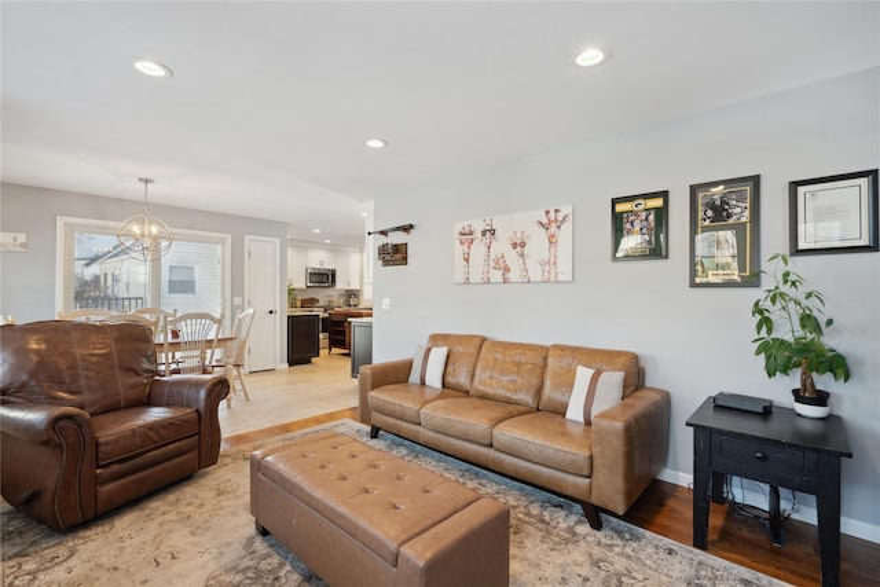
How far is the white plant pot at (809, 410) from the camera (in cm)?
201.8
